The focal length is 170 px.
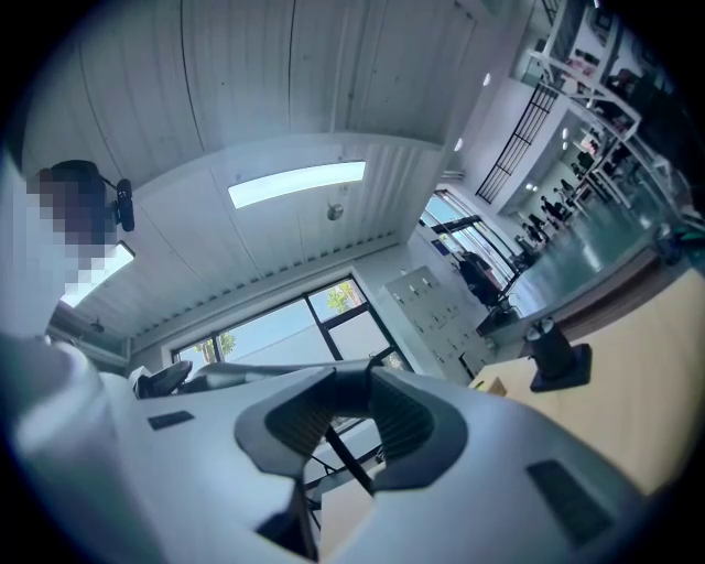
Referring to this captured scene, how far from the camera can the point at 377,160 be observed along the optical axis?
1.698 m

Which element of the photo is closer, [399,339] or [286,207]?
[286,207]

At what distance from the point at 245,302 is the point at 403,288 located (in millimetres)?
2320

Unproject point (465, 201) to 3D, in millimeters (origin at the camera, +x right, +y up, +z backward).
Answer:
(3119, 2369, -3841)

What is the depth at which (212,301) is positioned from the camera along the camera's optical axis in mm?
2061

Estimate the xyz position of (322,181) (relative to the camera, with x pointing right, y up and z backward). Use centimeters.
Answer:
(-26.3, 88.8, -126.5)

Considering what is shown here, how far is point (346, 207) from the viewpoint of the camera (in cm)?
212.1

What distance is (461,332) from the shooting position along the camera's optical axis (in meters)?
1.980

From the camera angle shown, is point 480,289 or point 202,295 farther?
point 480,289

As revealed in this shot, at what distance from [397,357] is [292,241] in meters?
2.326

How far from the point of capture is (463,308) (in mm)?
2751

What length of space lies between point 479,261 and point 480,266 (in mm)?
107

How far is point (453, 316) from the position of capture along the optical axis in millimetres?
2083

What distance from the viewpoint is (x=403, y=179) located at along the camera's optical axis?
214.6cm

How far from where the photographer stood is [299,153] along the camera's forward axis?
124.4 cm

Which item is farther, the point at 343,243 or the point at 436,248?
the point at 436,248

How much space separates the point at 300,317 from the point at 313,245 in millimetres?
1177

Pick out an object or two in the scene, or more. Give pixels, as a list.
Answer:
- thin stem (346,457)
